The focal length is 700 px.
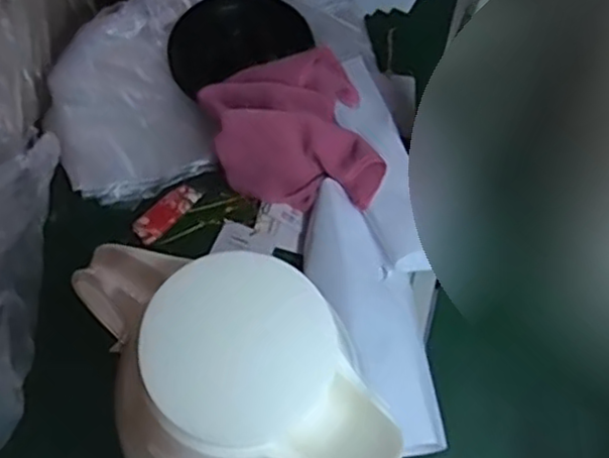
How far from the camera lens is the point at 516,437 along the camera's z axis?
0.569 meters

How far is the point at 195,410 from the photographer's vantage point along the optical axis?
316mm

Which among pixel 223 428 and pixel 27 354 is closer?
pixel 223 428

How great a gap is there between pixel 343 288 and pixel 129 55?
0.315 m

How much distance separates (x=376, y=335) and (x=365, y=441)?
0.225 meters

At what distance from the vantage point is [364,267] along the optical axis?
0.569 m

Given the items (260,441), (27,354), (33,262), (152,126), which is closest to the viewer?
(260,441)

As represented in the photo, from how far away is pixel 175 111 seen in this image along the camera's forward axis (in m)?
0.655

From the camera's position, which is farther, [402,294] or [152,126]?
[152,126]

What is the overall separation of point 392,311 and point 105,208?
0.266m

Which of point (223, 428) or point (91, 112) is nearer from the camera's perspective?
point (223, 428)

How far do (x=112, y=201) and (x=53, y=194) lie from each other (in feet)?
0.168

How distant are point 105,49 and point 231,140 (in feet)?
0.602

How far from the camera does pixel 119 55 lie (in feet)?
2.176

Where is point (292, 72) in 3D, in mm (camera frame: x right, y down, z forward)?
(-11, -145, 639)

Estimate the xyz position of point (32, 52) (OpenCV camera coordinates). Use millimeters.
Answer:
(-259, -168, 642)

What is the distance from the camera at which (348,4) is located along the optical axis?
2.396 feet

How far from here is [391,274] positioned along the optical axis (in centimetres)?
57.2

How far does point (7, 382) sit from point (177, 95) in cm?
30.8

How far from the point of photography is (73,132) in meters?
0.622

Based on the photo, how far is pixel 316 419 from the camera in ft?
1.035

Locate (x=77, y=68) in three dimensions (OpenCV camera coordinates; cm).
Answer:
(-22.1, -15.6, 65.7)

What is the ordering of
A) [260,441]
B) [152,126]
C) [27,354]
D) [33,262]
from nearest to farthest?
1. [260,441]
2. [27,354]
3. [33,262]
4. [152,126]
